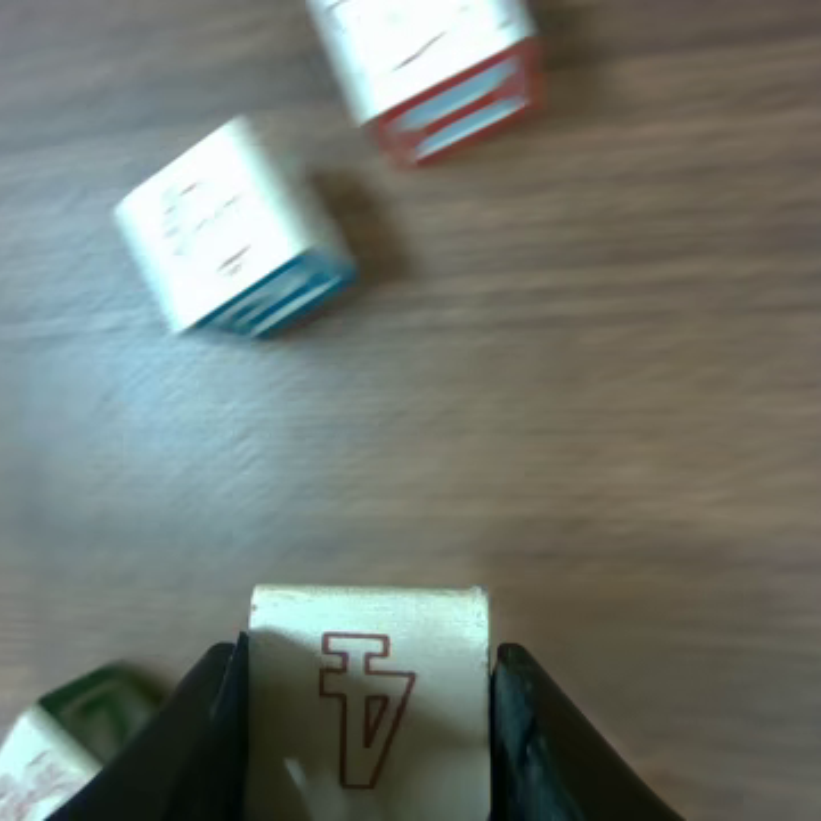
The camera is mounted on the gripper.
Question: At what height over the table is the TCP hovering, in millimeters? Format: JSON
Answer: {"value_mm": 64}

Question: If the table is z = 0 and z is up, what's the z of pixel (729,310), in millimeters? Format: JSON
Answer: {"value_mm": 0}

